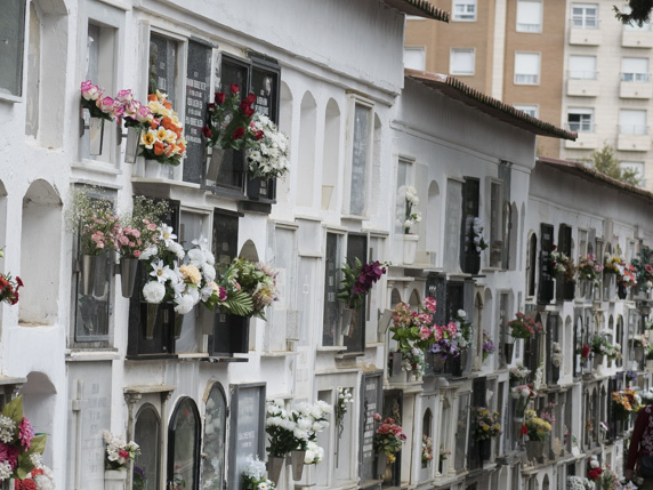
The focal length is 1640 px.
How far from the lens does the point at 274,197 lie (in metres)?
13.3

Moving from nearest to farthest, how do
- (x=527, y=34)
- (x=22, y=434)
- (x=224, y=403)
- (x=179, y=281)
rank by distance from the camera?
(x=22, y=434) < (x=179, y=281) < (x=224, y=403) < (x=527, y=34)

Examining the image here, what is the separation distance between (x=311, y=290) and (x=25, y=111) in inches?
232

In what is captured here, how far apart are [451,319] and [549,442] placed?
6032 millimetres

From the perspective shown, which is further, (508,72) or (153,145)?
(508,72)

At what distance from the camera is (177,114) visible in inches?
459

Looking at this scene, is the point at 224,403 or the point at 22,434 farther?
the point at 224,403

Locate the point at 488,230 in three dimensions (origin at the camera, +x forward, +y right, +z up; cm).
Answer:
(2057, 202, 18)

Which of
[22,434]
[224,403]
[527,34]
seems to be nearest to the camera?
[22,434]

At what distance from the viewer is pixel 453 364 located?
1879 cm

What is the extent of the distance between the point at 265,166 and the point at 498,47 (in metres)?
53.3

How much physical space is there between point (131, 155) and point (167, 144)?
0.97 ft

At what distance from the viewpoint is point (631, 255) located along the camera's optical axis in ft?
100

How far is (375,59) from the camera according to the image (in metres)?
16.3

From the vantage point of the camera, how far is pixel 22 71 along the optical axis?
9.13 metres

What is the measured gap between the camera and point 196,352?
12019 mm

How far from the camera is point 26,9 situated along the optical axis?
9.13 metres

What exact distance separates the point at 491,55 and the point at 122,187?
5491 centimetres

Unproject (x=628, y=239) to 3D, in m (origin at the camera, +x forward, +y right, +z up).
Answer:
(30.00, 5.48, 0.10)

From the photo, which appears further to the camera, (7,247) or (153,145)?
(153,145)

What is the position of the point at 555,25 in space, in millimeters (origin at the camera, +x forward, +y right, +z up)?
(65406, 9048, 8666)

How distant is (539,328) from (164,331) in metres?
12.2

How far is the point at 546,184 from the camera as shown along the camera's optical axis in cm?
2388
